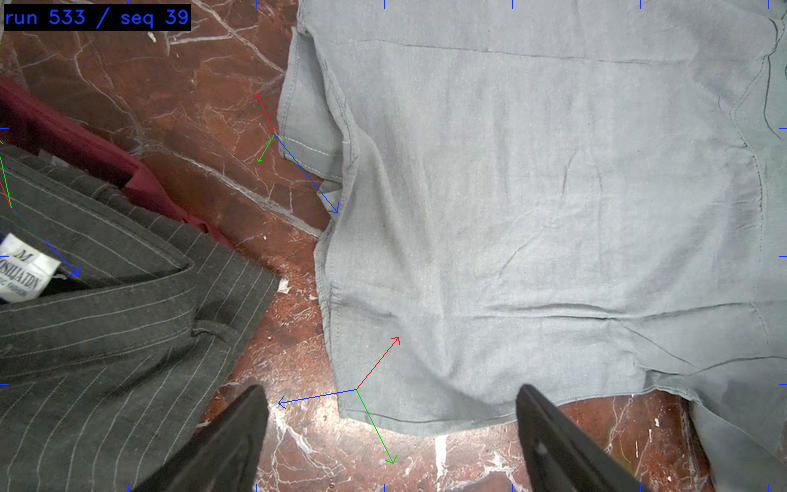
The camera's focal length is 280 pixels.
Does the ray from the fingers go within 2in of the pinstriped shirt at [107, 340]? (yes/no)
no
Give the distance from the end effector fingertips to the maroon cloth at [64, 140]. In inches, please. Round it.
10
